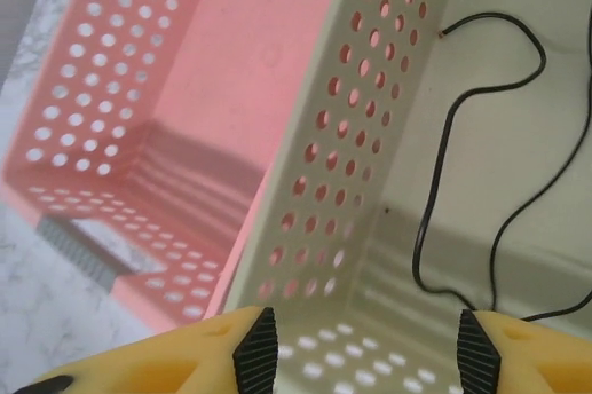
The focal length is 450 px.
Is the pink basket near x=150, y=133 still farther away than 100 mm along the line the tool tip is pointing?
Yes
Should the hand be moved left or right to match up with the pink basket?
Left
